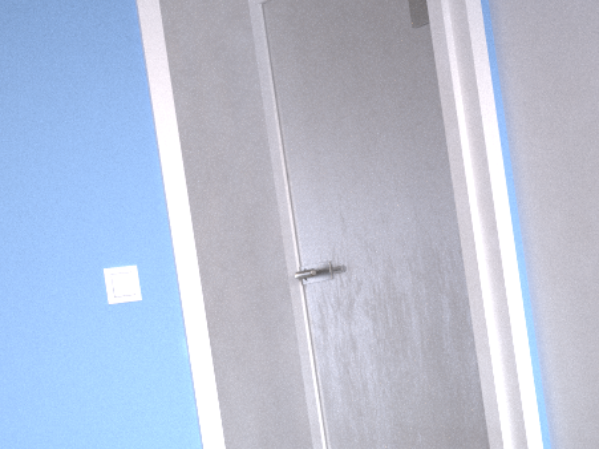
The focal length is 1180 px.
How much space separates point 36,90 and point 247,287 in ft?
7.00

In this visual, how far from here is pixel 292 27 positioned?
3919mm

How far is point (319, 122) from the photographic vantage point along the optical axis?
384 cm

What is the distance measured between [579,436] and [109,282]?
4.48 ft

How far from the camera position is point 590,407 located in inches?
122

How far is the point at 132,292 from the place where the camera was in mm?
2653

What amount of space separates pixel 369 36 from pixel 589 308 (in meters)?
1.09

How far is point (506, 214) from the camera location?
128 inches

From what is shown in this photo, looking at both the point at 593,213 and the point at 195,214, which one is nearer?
the point at 593,213

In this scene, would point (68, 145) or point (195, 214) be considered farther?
point (195, 214)

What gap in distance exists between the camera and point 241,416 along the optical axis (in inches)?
189

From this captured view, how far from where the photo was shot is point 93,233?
2639mm

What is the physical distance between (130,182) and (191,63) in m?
2.25

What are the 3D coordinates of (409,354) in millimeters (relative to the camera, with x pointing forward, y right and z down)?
(3554, 336, 394)

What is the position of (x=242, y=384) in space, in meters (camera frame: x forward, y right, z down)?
(4.76, -0.23, 0.65)

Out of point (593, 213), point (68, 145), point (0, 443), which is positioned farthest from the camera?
point (593, 213)

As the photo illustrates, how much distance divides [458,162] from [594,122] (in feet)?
1.41

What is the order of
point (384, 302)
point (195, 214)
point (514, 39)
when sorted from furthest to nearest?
point (195, 214)
point (384, 302)
point (514, 39)

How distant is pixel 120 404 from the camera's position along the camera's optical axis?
2610 millimetres

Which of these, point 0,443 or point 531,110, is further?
point 531,110

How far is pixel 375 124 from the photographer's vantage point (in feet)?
11.9

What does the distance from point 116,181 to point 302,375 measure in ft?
6.06

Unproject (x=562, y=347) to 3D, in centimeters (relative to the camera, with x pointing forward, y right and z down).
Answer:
(318, 72, 34)
